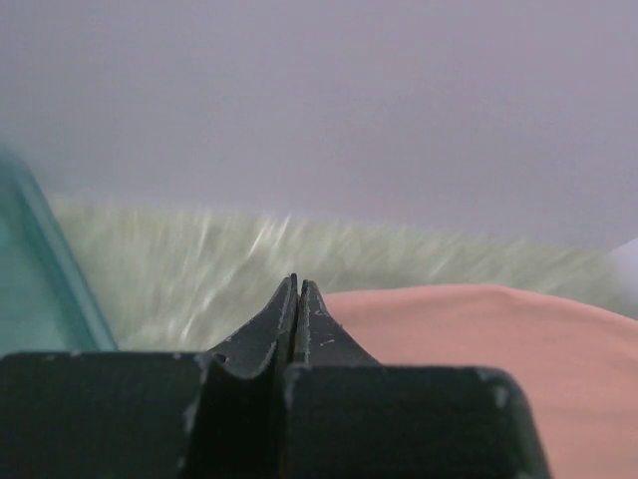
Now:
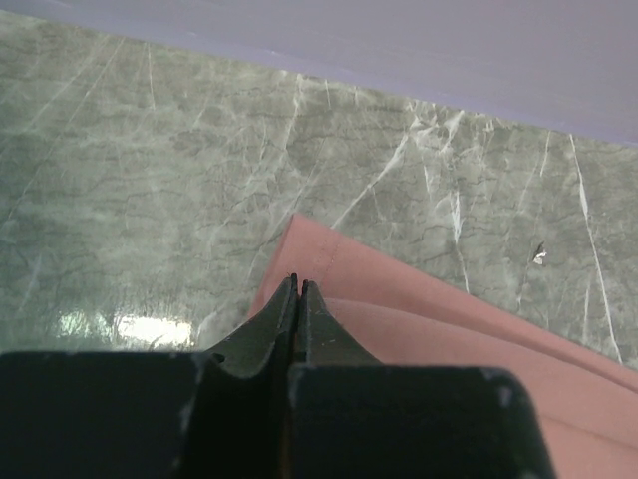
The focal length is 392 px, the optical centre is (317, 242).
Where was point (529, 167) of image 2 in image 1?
[326, 238]
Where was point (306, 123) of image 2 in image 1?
[212, 229]
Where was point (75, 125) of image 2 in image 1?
[103, 240]
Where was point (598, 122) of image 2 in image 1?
[360, 214]
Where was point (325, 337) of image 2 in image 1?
on the gripper
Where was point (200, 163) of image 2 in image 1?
[164, 252]
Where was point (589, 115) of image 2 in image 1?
[354, 211]
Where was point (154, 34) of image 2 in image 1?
[136, 197]
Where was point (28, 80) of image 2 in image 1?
[80, 223]
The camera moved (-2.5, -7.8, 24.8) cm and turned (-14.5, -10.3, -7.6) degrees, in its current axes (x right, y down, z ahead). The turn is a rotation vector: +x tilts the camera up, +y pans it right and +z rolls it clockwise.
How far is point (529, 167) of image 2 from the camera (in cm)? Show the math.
In image 1: (326, 238)
Lens distortion: small
With the camera's turn undone = (326, 238) rotated by (14.5, 10.3, 7.6) degrees = (407, 141)
Shift in x = 407 - 529 = -122 px
Pixels from centre = 407 - 317 = 90 px
Depth = (focal length * move right - pixels from centre * move ahead) / shift = (392 * (-2.5) - 90 * 24.8) / (-122) = (-980 - 2232) / (-122) = -3212 / (-122) = 26.3 cm
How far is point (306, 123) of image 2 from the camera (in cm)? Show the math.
In image 1: (212, 229)
Lens distortion: small
With the camera's turn undone = (212, 229) rotated by (14.5, 10.3, 7.6) degrees = (291, 119)
Shift in x = 291 - 306 = -15 px
Pixels from centre = 291 - 317 = -26 px
Depth = (focal length * move right - pixels from centre * move ahead) / shift = (392 * (-2.5) - (-26) * 24.8) / (-15) = (-980 - (-644.8)) / (-15) = -335.2 / (-15) = 22.3 cm
